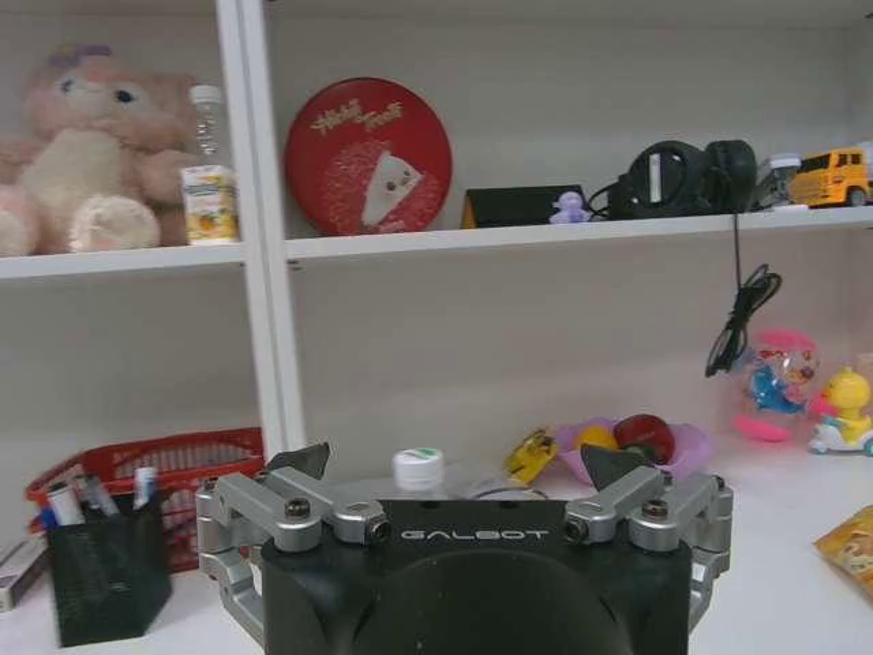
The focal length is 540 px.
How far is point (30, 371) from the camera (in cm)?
68.1
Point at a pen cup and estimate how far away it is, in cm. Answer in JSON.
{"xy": [100, 576], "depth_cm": 46.3}
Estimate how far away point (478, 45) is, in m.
0.77
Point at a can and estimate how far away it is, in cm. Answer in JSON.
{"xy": [419, 471], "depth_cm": 34.6}
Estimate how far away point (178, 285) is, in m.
0.71
